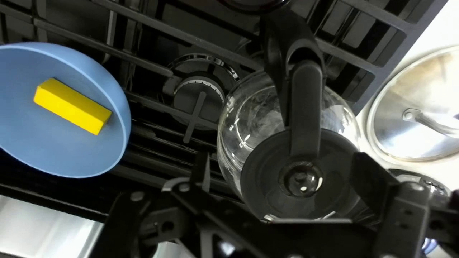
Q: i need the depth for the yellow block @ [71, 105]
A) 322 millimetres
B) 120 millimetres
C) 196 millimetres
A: A
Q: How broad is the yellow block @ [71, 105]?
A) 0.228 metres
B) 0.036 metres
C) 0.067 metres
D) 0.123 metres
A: B
